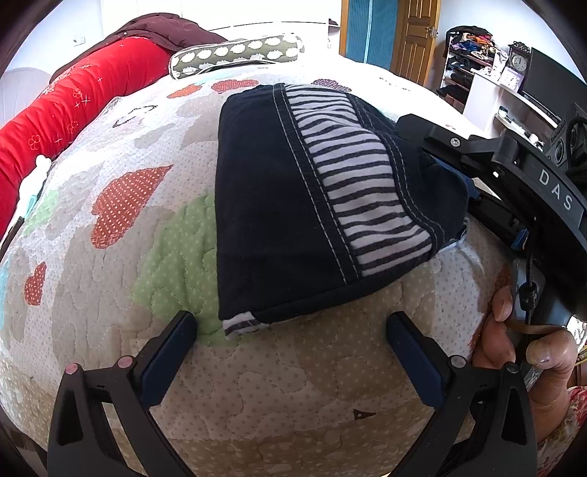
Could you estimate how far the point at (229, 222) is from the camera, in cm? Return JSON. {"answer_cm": 9.9}
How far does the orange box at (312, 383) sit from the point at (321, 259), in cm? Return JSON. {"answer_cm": null}
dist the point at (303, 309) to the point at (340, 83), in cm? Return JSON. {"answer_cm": 41.3}
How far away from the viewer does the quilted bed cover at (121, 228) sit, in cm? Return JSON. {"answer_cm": 13.3}
